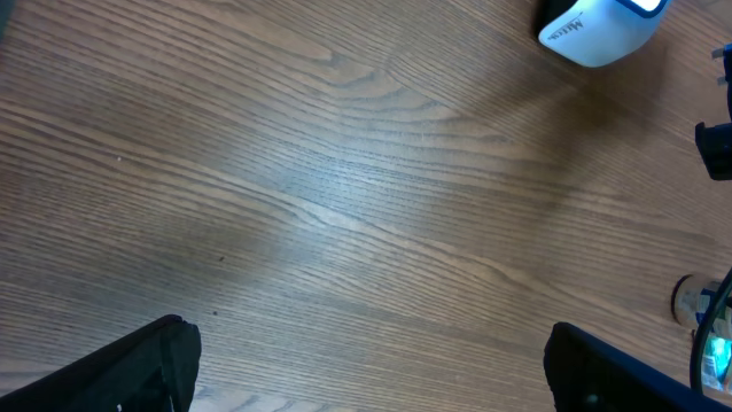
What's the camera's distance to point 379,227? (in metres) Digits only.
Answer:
0.326
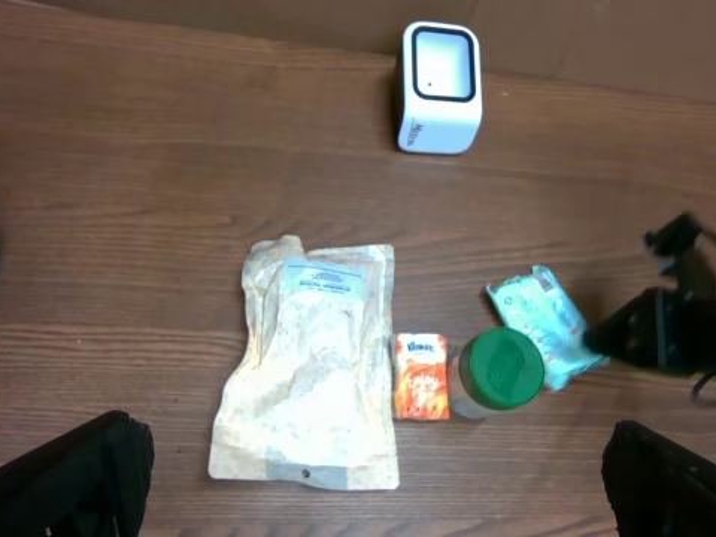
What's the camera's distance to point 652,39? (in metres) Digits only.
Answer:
0.599
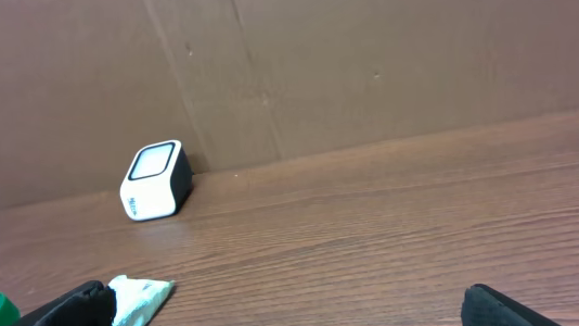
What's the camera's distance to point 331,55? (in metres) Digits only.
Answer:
0.566
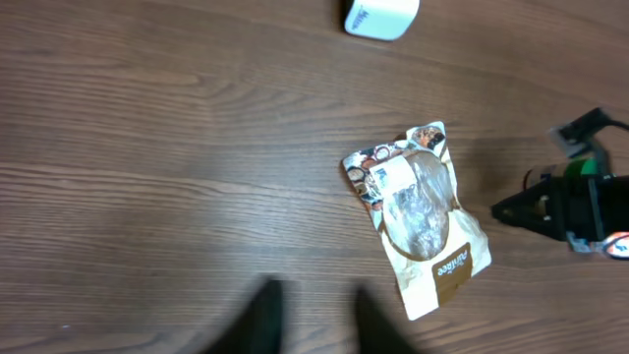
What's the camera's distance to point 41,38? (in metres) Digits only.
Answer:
0.333
